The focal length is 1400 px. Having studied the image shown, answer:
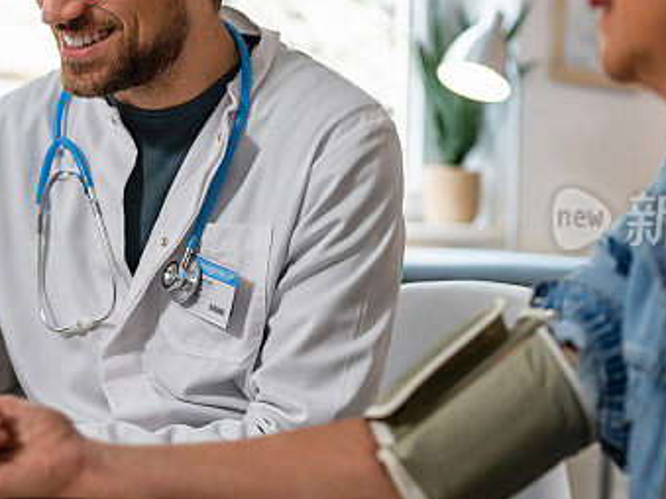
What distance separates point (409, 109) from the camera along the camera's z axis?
4.64m

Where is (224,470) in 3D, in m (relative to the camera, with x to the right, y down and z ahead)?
(-0.08, 0.17, 1.07)

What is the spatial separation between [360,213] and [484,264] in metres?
1.84

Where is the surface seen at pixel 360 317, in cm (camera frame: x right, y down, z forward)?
(3, 8, 161)

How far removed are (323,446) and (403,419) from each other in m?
0.07

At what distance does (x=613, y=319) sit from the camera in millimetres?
1086

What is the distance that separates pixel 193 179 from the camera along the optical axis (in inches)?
67.1

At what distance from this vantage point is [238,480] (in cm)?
107

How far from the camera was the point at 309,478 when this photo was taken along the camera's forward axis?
1.08 meters

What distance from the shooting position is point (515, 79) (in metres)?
4.50

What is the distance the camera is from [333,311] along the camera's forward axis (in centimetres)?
158

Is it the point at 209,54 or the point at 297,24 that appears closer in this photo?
the point at 209,54

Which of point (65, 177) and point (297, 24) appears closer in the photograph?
point (65, 177)

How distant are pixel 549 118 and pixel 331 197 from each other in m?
3.06

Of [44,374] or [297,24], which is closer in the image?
[44,374]

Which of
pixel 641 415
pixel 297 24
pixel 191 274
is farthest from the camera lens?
pixel 297 24

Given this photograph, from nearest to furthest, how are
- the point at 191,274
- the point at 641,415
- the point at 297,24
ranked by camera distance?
the point at 641,415 → the point at 191,274 → the point at 297,24

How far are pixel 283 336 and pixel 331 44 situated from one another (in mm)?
2929

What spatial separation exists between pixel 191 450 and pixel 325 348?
1.64ft

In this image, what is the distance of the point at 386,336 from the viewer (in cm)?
163

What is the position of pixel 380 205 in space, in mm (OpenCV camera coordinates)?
(55, -53, 1676)

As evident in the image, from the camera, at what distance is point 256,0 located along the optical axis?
4.19 metres

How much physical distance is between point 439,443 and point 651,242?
211 millimetres
